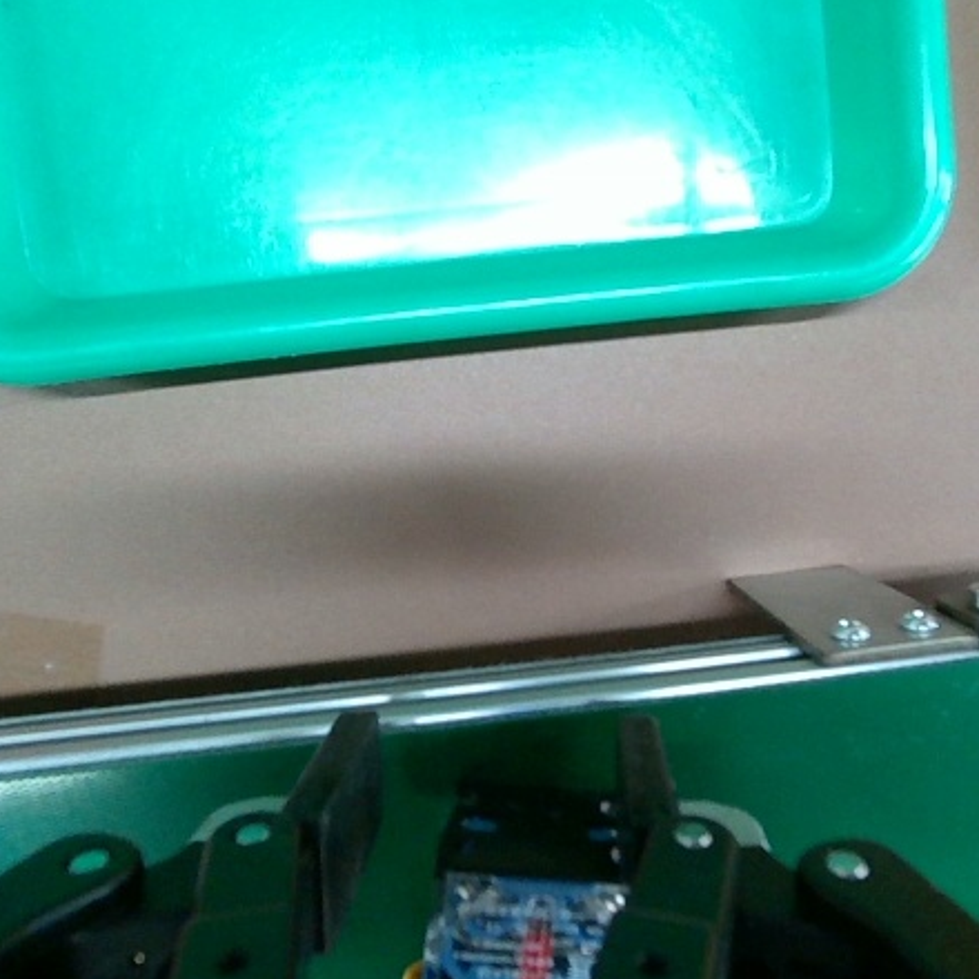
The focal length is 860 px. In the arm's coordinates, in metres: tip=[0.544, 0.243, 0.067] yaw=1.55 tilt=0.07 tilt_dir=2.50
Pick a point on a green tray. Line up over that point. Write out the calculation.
Green tray: at (165, 143)
Spot straight below the gripper: (503, 756)
Offset right in the picture ~ -0.086 m
Offset up in the picture ~ 0.136 m
Picture right, in the arm's axes = (cos(yaw), sin(yaw)) = (cos(1.55), sin(1.55)) = (0.021, 1.000)
Picture up, in the arm's axes = (-sin(yaw), cos(yaw)) = (-1.000, 0.021)
Move = offset right * picture right + offset up * picture up = -0.086 * (0.021, 1.000) + 0.136 * (-1.000, 0.021) = (-0.138, -0.083) m
New position = tip + move = (0.544, 0.243) + (-0.138, -0.083) = (0.406, 0.160) m
Distance to move = sqrt((-0.138)**2 + (-0.083)**2) = 0.161 m
Lined up before moving (within 0.02 m)? 0.161 >= 0.02, so no
